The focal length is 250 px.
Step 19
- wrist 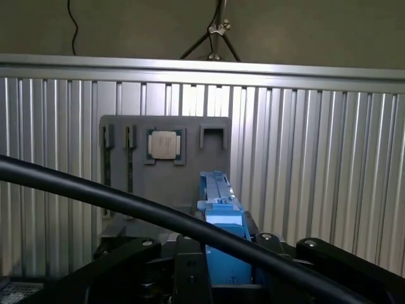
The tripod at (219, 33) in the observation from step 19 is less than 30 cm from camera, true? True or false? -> False
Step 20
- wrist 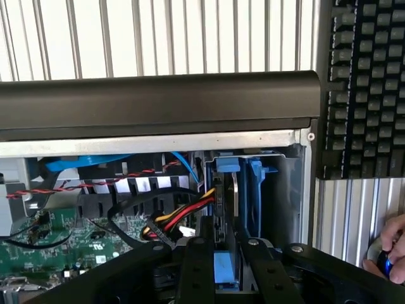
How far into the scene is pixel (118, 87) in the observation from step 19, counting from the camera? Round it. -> 40 cm
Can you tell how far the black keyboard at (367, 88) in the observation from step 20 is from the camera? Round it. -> 30 cm
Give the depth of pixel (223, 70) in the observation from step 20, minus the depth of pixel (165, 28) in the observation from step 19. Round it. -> -89 cm
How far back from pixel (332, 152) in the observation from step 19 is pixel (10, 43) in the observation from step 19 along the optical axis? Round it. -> 81 cm
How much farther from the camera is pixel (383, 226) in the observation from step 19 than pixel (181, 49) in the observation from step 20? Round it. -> 9 cm
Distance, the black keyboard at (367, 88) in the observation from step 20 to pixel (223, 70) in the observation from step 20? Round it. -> 18 cm
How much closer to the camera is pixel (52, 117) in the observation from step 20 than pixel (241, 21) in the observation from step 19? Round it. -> 108 cm
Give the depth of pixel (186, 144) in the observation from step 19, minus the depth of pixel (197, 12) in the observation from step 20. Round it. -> 8 cm
